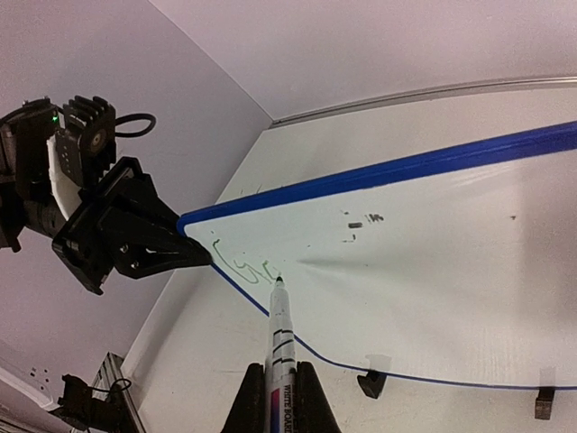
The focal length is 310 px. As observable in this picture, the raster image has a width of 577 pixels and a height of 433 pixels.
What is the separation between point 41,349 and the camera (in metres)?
0.520

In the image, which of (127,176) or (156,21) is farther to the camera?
(156,21)

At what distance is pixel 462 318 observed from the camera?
131 mm

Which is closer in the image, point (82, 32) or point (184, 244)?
point (184, 244)

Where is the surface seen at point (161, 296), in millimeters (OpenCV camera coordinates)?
(-277, 182, 666)

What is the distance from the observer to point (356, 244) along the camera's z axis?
0.412 feet

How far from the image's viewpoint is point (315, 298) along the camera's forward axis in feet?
0.599

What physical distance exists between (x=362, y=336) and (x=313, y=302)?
4.8 centimetres

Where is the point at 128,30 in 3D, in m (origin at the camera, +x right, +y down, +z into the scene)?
(-0.366, -0.446, 0.587)

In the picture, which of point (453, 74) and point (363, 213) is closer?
point (363, 213)

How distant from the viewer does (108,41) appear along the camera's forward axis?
0.563 m

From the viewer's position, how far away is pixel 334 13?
0.444m

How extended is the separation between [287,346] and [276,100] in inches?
29.48

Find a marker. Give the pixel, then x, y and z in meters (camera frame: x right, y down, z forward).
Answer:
[277, 338], at (-0.002, 0.042, 0.103)

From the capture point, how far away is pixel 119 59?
0.588m

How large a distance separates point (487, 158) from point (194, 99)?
2.457 ft

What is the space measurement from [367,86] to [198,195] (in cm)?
46.1

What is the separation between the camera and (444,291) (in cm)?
12.3
